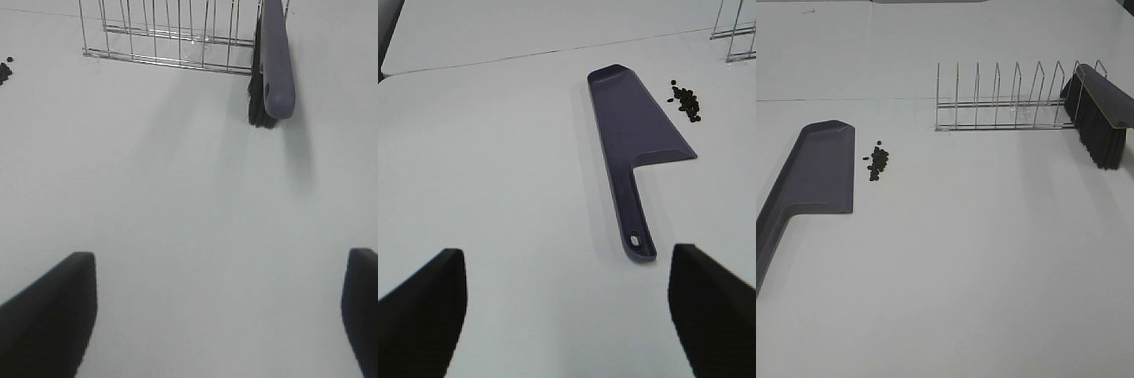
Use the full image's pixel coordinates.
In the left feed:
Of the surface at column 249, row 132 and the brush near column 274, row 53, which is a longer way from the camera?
the surface at column 249, row 132
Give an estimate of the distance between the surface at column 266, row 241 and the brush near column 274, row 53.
19.5 cm
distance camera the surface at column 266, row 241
43.7 cm
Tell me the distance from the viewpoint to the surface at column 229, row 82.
62.5 cm
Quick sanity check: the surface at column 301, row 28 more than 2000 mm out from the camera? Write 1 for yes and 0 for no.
0
